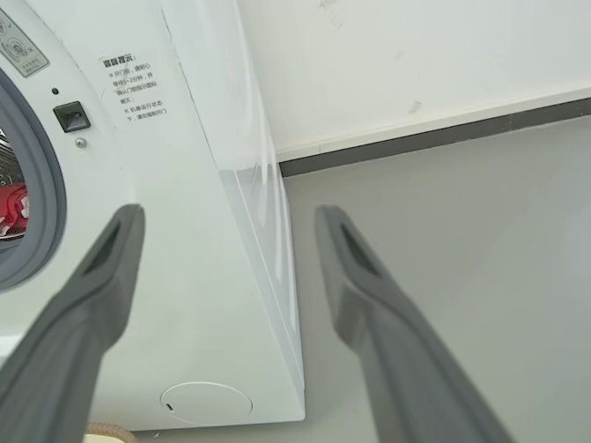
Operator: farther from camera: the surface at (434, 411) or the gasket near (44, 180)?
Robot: The gasket near (44, 180) is the more distant one.
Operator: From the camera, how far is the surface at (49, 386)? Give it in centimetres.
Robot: It's 6.3 centimetres away.
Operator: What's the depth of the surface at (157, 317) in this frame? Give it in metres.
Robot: About 0.438 metres from the camera.
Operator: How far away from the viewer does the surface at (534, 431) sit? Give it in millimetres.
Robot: About 566 millimetres from the camera.
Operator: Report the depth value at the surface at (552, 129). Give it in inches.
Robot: About 39.7 inches from the camera.
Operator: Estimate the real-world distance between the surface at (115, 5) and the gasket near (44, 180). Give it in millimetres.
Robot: Roughly 175 millimetres in a straight line.
